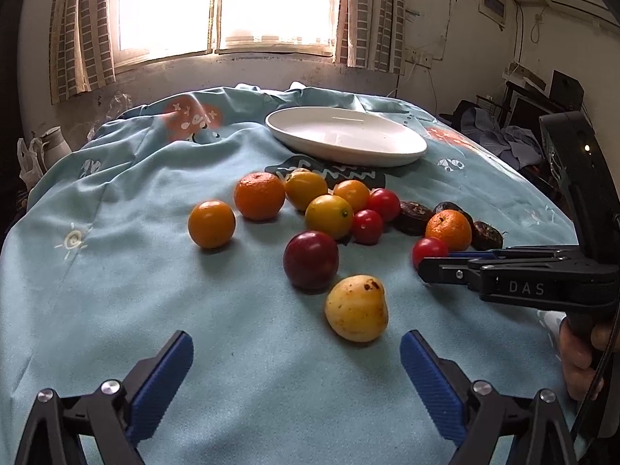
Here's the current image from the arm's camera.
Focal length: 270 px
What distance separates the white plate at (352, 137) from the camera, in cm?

The camera is 41.5 cm from the white plate at (352, 137).

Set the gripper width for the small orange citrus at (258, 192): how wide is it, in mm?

About 45 mm across.

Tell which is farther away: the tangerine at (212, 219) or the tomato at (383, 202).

Probably the tomato.

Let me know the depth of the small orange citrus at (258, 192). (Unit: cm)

I'd say 21.7 cm.

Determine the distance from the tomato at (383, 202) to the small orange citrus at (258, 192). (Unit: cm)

They're about 10.8 cm apart.

